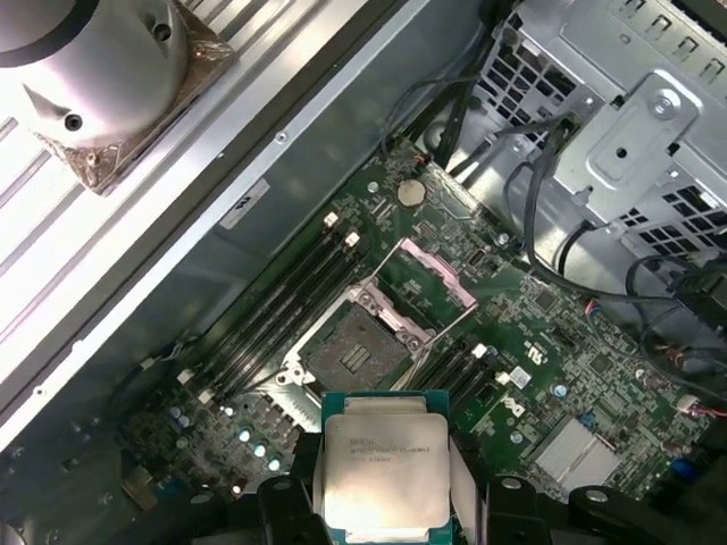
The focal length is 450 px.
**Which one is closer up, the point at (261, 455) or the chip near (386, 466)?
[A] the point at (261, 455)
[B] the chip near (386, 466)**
[B]

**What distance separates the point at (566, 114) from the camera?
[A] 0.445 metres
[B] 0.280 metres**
[B]

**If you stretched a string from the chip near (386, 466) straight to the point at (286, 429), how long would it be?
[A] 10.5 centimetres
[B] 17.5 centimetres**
[B]

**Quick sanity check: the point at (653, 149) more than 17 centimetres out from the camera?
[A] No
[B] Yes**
[B]

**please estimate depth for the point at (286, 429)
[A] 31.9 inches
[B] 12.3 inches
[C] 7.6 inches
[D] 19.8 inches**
[B]

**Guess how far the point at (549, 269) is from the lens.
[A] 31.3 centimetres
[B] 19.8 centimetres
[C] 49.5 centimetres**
[A]

